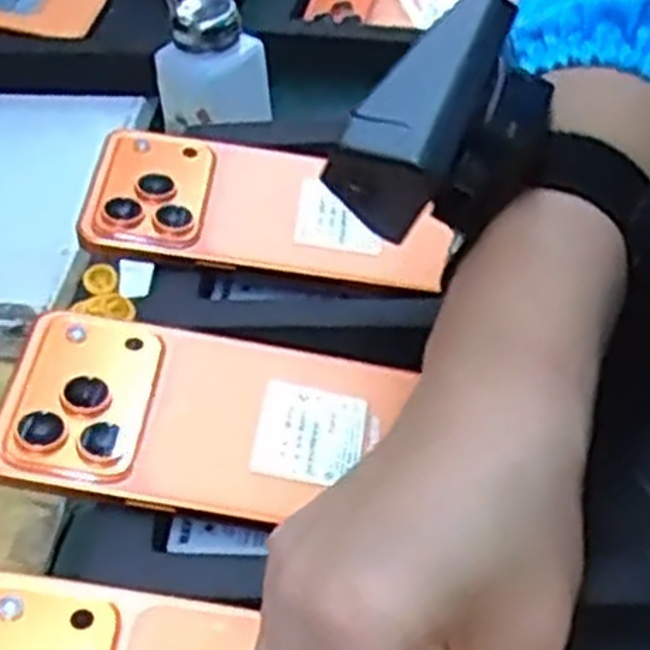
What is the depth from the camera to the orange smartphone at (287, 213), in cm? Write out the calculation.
Edge pixels: (87, 189), (452, 236)
Real size parallel to the image plane ≈ 15.8 cm
Size in pixels = √((452 - 87)² + (236 - 189)²) = 368 px
Focal length ≈ 1020 px
Distance from the camera = focal length × real size / size in pixels = 1020 × 15.8 / 368 = 43.8 cm
